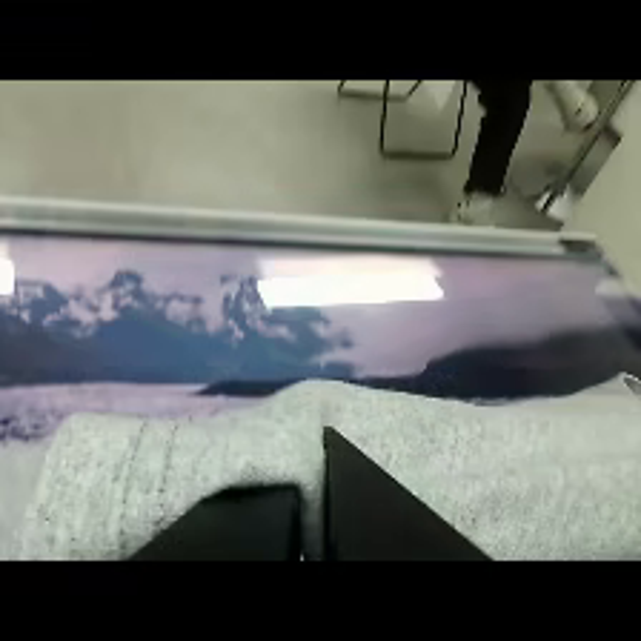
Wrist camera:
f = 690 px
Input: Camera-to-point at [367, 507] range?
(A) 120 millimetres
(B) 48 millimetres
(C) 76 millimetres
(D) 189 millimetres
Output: (A) 120 millimetres
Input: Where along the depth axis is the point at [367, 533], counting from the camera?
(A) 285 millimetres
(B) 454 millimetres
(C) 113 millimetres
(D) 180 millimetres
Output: (C) 113 millimetres
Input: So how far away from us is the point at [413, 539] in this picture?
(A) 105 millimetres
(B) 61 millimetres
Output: (A) 105 millimetres
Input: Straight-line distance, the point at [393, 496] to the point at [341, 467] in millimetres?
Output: 18 millimetres
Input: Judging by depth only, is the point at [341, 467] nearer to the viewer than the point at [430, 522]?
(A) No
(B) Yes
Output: (A) No
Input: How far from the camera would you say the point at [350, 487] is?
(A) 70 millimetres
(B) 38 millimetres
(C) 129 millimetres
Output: (C) 129 millimetres
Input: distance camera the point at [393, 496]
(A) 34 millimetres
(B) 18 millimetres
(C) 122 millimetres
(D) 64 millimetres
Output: (C) 122 millimetres
